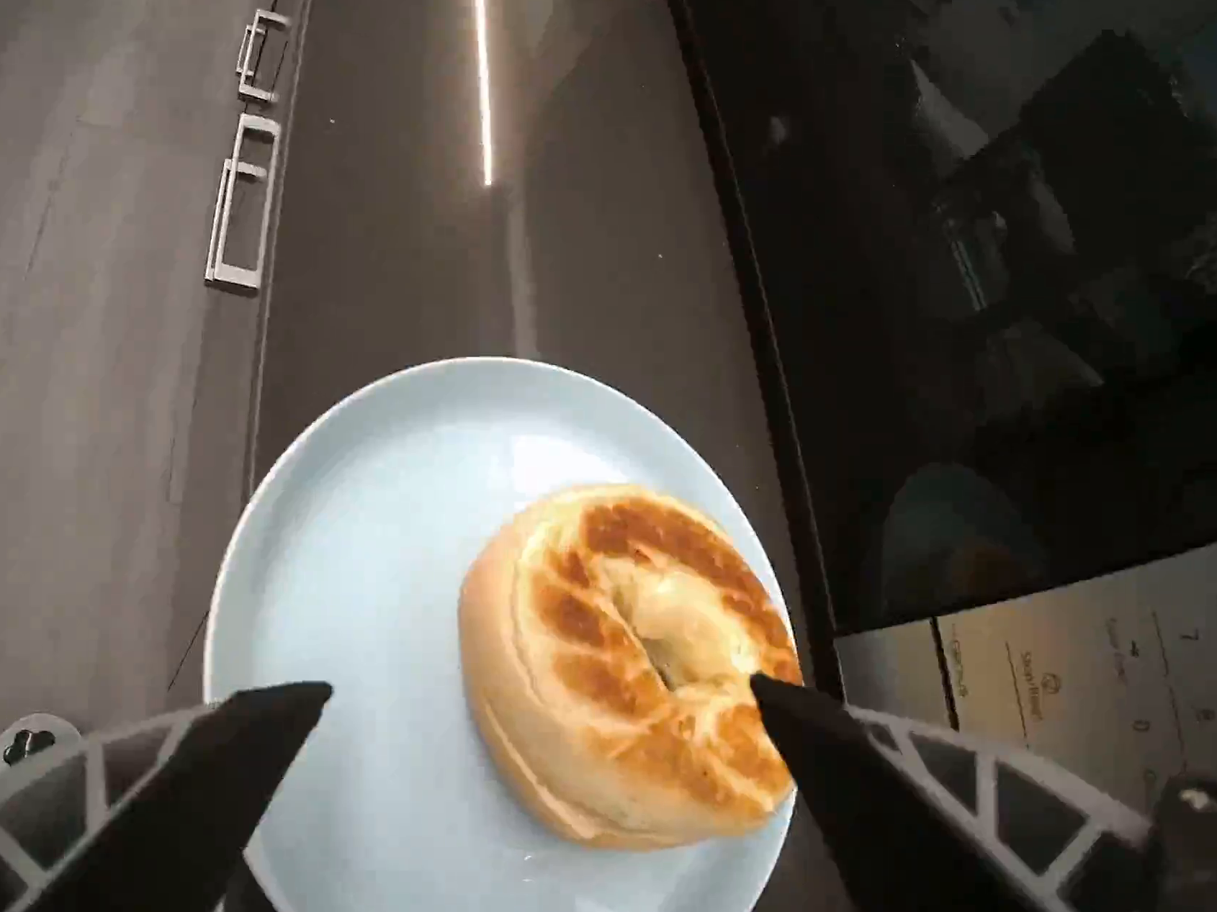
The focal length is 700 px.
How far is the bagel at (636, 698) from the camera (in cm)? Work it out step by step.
Actual span ≈ 9.7 cm
Endpoints: (595, 486), (665, 847)
Span in the image = √((665 − 595)² + (847 − 486)²) = 368 px
Depth = focal length × actual span ÷ span in the image = 700 × 9.7 ÷ 368 = 18.5 cm
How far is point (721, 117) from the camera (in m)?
0.341
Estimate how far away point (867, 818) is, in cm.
8.3
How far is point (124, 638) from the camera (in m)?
0.889
